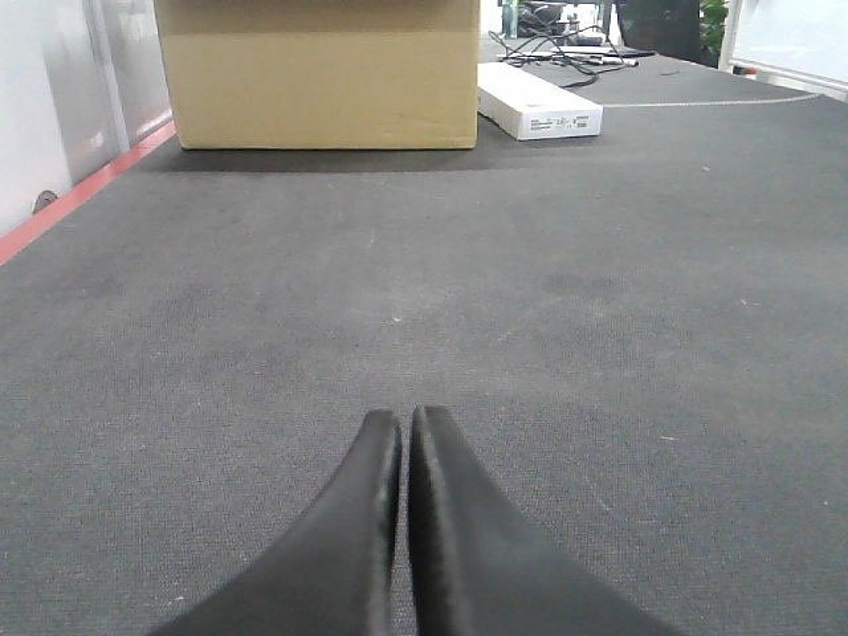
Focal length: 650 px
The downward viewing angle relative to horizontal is 28 deg.
